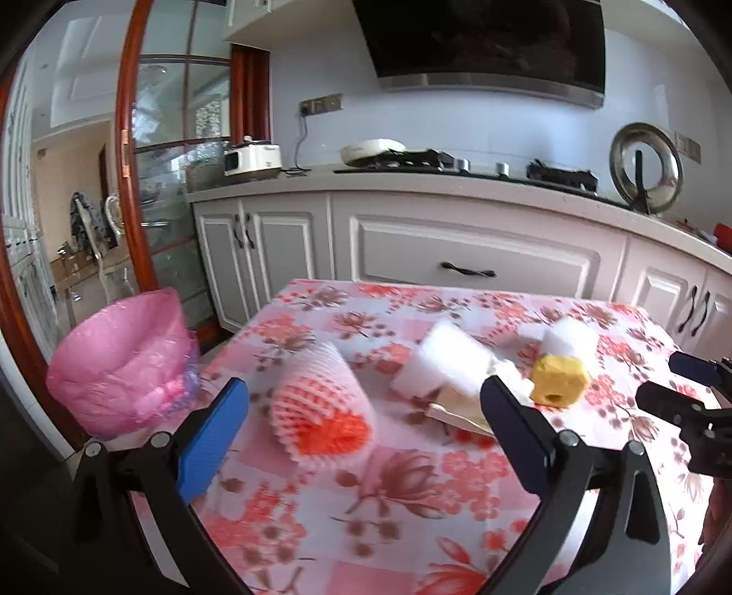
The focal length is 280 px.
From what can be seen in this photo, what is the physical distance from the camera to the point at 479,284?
62.0cm

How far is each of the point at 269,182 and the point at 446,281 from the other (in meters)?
0.579

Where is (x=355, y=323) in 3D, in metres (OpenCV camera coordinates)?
(-0.015, 0.032, 0.415)

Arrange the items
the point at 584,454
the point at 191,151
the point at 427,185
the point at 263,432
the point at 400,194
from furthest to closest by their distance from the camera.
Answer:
the point at 191,151
the point at 400,194
the point at 427,185
the point at 263,432
the point at 584,454

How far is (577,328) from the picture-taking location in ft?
0.924

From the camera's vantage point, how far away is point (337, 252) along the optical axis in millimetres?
779

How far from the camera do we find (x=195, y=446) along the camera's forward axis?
65 millimetres

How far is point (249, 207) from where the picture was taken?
86.6 cm

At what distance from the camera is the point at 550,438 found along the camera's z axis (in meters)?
0.066

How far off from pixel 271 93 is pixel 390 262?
4.412ft

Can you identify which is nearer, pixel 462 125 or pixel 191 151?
pixel 462 125

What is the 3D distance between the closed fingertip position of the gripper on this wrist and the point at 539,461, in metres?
0.087

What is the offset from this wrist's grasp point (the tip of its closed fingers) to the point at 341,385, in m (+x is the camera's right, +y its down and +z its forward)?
(-0.018, 0.029, 0.077)

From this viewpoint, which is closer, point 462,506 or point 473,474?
point 462,506

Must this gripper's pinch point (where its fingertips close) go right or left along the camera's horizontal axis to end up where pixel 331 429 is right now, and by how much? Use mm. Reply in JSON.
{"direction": "left", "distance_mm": 24}

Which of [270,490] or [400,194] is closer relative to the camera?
[270,490]

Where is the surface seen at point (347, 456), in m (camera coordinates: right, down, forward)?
(-0.016, 0.134, 0.218)

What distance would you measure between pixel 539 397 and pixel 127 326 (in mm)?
598

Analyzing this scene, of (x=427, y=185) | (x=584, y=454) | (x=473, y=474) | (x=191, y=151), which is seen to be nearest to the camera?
(x=584, y=454)

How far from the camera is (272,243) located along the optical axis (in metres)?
0.885

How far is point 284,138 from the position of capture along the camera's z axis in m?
1.319

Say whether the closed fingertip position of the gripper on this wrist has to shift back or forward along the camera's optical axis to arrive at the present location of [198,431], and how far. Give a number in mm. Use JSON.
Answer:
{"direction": "back", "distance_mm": 60}

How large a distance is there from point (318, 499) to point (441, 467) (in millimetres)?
105

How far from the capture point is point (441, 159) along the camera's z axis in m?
0.722

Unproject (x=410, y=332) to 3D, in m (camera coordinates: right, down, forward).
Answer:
(0.063, 0.043, 0.391)

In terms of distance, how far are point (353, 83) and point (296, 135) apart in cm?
42.2

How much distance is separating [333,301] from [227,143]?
138.7 cm
